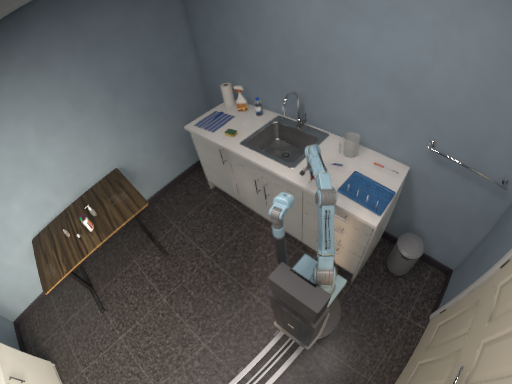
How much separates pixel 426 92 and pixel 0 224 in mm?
3573

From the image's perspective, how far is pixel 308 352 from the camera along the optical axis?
1683mm

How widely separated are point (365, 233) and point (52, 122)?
2.640 m

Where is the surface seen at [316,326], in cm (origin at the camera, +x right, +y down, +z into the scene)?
(27.1, 60.2, 101.7)

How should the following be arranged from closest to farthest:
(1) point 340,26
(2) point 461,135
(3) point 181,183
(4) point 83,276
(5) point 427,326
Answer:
(2) point 461,135 → (1) point 340,26 → (5) point 427,326 → (4) point 83,276 → (3) point 181,183

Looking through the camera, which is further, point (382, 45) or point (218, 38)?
point (218, 38)

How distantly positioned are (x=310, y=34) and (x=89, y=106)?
196.5 centimetres

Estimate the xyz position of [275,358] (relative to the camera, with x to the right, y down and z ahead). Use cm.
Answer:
(14.9, 126.9, 166.5)

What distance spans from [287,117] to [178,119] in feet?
4.266

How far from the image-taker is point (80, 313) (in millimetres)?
2059

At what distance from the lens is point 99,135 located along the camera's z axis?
2121mm

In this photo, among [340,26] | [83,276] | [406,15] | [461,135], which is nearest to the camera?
[406,15]

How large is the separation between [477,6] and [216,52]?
222.0 cm

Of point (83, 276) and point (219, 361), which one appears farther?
point (83, 276)

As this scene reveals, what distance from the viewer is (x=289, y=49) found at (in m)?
1.699

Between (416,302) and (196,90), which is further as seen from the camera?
(196,90)

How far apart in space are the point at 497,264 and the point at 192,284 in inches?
93.17

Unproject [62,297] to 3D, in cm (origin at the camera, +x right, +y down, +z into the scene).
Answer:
(-223.8, 122.0, 219.2)

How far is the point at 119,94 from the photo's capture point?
6.858 ft

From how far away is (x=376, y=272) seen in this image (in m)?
2.035

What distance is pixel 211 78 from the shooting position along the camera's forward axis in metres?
2.604

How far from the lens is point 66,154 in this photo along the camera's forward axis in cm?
192.6

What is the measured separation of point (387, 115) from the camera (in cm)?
149.8
